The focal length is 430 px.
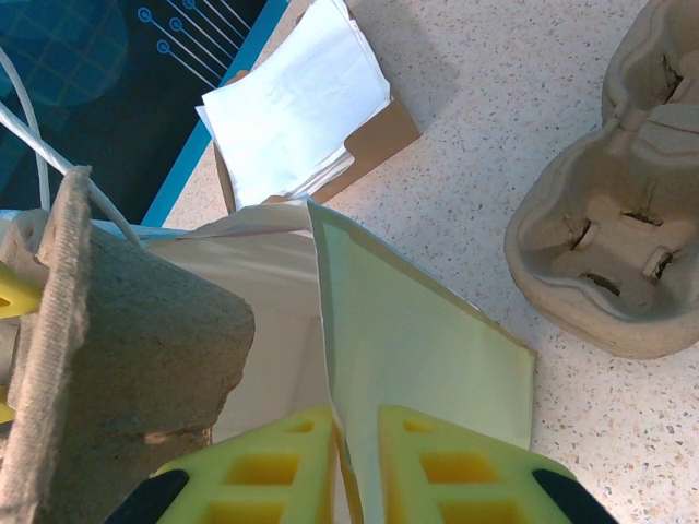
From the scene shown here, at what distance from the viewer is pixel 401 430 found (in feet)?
0.248

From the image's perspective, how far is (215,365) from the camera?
0.093 metres

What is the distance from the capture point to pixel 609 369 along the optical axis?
0.278 metres

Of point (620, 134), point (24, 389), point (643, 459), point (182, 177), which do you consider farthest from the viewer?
point (182, 177)

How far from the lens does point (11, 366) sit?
0.136 meters

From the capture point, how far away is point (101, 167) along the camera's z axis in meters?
0.610

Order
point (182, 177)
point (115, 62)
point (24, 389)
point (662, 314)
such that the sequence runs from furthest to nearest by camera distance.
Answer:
point (182, 177)
point (115, 62)
point (662, 314)
point (24, 389)

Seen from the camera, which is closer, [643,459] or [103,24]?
[643,459]

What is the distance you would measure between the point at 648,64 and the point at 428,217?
0.189 metres

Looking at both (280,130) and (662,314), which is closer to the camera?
(662,314)

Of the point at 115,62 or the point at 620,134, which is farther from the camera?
the point at 115,62

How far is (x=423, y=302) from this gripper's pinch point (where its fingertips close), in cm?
5.9

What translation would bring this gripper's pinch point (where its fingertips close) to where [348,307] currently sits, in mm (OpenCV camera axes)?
(-2, -24, 17)

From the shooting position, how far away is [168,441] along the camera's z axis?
86 mm

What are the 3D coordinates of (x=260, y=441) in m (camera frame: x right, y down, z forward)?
(-0.015, 0.030, 0.072)

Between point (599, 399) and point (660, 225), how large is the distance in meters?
0.116

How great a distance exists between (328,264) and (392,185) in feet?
1.076

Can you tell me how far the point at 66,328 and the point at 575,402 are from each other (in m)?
0.303

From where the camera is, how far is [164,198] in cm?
66.7

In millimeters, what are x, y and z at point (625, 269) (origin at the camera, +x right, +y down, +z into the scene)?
(156, 2, 241)

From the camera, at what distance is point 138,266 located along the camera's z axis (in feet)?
0.259

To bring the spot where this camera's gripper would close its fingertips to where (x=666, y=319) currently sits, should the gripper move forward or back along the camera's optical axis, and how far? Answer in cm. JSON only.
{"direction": "forward", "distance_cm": 9.9}

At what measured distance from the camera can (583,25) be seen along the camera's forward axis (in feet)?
1.195

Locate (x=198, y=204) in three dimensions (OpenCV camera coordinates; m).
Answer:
(-0.211, -0.085, 0.589)

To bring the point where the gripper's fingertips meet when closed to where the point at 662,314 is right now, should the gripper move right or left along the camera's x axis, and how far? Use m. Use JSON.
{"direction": "right", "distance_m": 0.146}

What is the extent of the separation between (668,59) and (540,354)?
200mm

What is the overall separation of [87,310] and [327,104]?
0.412 metres
